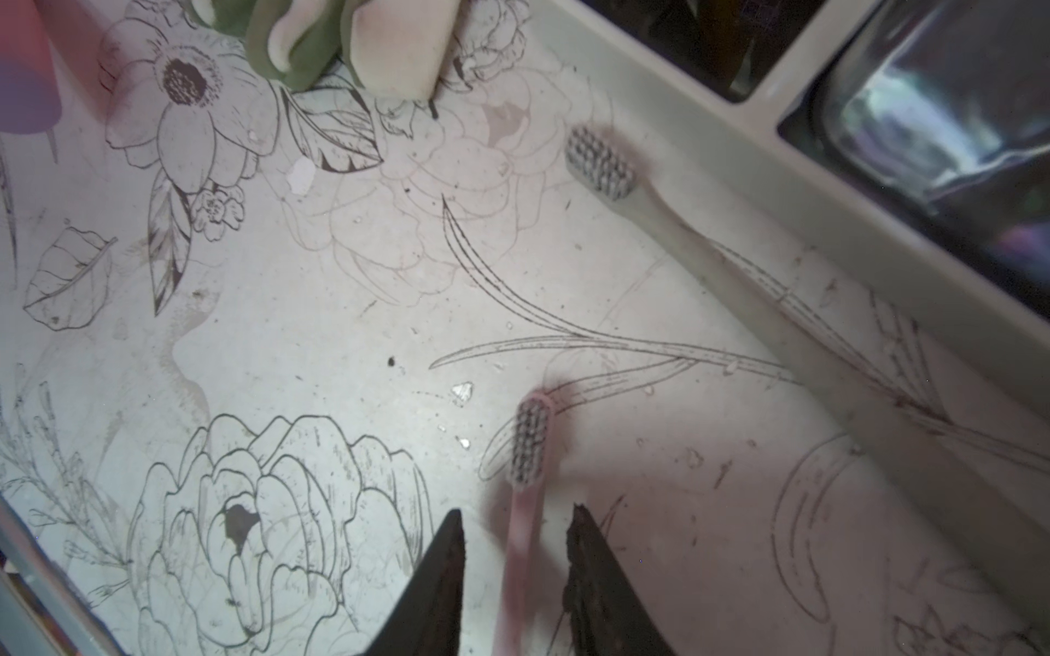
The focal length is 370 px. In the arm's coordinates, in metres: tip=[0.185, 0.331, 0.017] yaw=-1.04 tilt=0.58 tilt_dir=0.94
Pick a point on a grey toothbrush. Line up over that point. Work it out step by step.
Grey toothbrush: pixel (724, 282)
Where the gripper would land: (523, 521)
Offset right in the image ≈ 0.050 m
Offset up in the image ≈ 0.060 m
Image right, in the arm's axes = (cos(yaw), sin(yaw)) = (cos(-1.04), sin(-1.04)) = (0.506, -0.862)
Image up, in the arm's axes = (-sin(yaw), cos(yaw)) = (0.862, 0.506)
Move = offset right * image right + offset up * image up = 0.050 * (0.506, -0.862) + 0.060 * (0.862, 0.506) = (0.077, -0.013) m
New position = tip + move = (0.185, 0.331) + (0.077, -0.013) = (0.262, 0.318) m
Length of the move = sqrt(0.077^2 + (-0.013)^2) = 0.078 m
Lined up before the move (within 0.02 m)? 0.078 >= 0.02, so no
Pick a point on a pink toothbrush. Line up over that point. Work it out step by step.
Pink toothbrush: pixel (523, 522)
Where the gripper would land: (523, 521)
Offset right in the image ≈ 0.000 m
Offset up in the image ≈ 0.000 m
Image right, in the arm's axes = (cos(yaw), sin(yaw)) = (cos(-1.04), sin(-1.04)) = (0.506, -0.862)
Image up, in the arm's axes = (-sin(yaw), cos(yaw)) = (0.862, 0.506)
Move = offset right * image right + offset up * image up = 0.000 * (0.506, -0.862) + 0.000 * (0.862, 0.506) = (0.000, 0.000) m
New position = tip + move = (0.185, 0.331) + (0.000, 0.000) = (0.185, 0.331) m
Length of the move = sqrt(0.000^2 + 0.000^2) = 0.000 m
Lined up before the move (within 0.02 m)? 0.000 < 0.02, so yes
